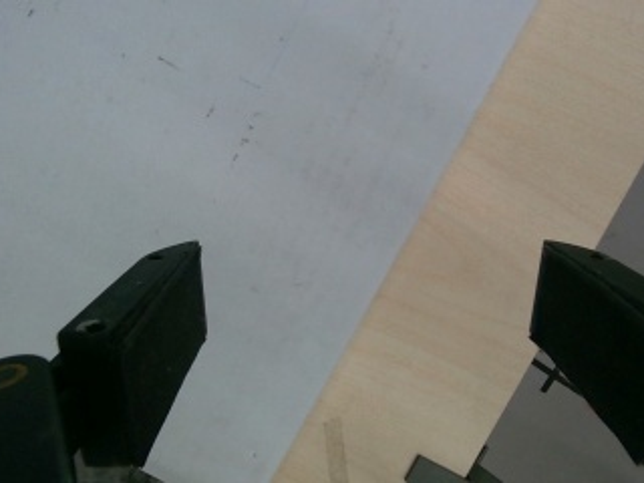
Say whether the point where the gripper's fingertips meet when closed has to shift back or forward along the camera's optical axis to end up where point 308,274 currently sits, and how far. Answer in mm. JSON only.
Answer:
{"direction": "forward", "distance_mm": 163}

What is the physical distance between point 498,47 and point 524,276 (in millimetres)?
145

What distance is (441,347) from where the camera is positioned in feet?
0.938

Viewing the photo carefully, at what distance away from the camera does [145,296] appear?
0.076 metres

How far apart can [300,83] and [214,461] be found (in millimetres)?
247

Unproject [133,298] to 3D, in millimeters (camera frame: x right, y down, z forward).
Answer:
(-32, 10, 74)

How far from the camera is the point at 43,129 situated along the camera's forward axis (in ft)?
0.892

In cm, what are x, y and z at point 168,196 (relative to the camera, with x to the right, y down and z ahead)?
(-9.6, -2.8, 27.3)

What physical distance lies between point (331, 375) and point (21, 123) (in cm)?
25.2

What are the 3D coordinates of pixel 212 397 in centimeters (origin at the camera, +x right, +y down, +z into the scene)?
(-7.0, 10.0, 28.0)

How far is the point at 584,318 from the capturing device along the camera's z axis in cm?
8.1

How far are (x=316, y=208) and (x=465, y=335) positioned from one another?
0.128 metres

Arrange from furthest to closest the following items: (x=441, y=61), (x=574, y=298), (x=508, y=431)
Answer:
(x=508, y=431) > (x=441, y=61) > (x=574, y=298)

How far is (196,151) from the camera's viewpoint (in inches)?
10.68

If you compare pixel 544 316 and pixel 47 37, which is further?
pixel 47 37

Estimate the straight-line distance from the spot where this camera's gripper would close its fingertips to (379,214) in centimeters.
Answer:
16.4

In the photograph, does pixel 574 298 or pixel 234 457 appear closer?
pixel 574 298

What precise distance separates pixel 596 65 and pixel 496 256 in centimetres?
13.7

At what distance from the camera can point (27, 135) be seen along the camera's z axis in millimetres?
272

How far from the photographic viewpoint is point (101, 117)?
0.890ft

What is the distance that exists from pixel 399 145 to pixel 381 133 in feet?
0.044

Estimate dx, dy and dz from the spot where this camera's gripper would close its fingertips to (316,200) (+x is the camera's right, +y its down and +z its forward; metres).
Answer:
(-0.014, -0.034, 0.160)

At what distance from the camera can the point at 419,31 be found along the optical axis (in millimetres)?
265

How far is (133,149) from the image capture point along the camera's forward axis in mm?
272

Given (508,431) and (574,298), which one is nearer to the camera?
(574,298)

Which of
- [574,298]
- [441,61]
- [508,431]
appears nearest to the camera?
[574,298]

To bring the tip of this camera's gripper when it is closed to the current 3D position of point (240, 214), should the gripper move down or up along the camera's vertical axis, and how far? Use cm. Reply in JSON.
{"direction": "up", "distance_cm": 2.5}
